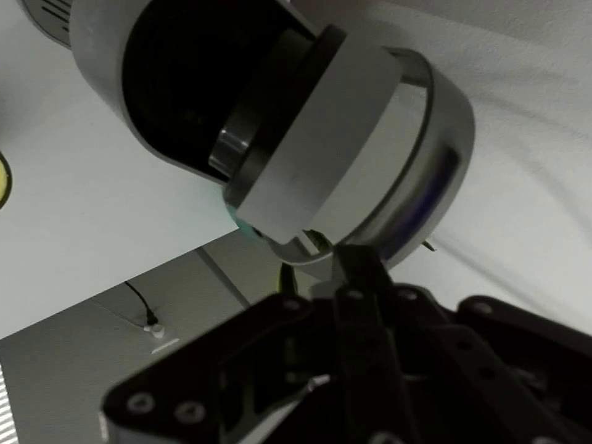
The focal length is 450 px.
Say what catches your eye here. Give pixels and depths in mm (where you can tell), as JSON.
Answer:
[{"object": "lid", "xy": [322, 135]}, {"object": "open dark chamber", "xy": [184, 81], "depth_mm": 244}]

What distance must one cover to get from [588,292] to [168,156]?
617 mm

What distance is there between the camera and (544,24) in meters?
0.563

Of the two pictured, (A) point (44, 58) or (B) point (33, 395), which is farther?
(B) point (33, 395)

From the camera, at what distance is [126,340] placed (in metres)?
1.079

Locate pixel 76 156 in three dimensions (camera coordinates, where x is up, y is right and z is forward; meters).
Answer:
(0.077, -0.257, 0.519)

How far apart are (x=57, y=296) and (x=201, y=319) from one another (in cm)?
54.0

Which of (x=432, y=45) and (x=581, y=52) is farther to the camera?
(x=432, y=45)

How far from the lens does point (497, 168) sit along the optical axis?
67.6 centimetres

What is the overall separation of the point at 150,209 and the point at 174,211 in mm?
38

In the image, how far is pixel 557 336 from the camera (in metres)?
0.110

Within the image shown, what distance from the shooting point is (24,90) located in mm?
450

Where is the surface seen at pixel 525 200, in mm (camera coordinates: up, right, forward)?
(31, 324, 656)

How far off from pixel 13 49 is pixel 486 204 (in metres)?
0.646

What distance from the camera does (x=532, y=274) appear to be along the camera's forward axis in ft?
2.254

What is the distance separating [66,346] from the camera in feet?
3.475

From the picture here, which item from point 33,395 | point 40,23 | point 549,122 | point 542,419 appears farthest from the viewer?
point 33,395

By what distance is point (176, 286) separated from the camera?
3.820 ft
